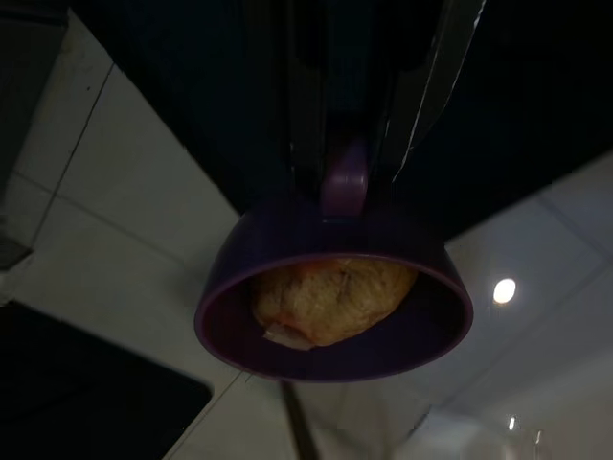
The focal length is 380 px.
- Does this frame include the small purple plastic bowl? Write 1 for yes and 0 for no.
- 1
